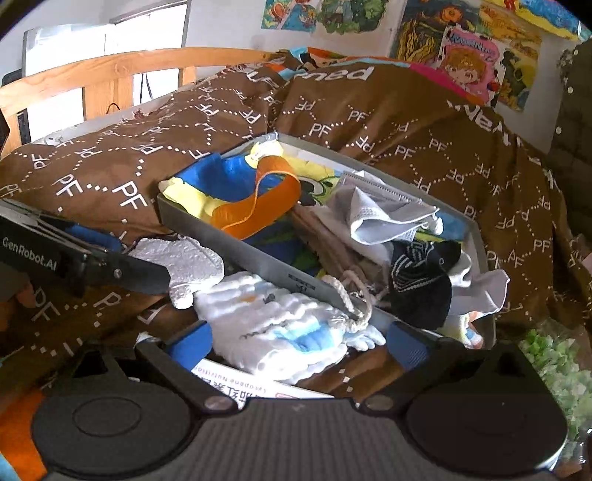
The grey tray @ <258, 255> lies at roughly 22 cm from the camera.
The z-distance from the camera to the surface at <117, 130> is 30 cm.
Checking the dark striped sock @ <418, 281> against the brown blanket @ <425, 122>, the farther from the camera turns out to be the brown blanket.
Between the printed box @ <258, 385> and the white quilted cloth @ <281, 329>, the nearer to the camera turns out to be the printed box.
